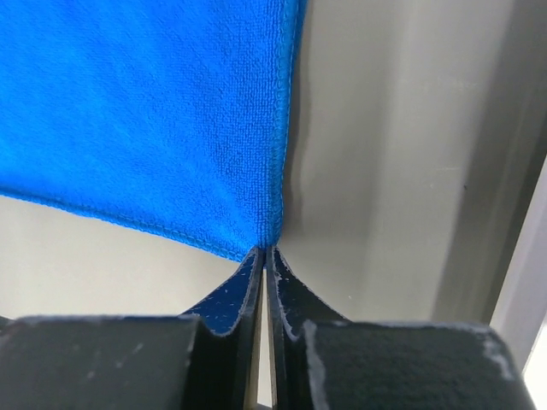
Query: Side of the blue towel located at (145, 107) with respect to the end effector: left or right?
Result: Left.
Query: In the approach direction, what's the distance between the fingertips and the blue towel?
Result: 53mm.
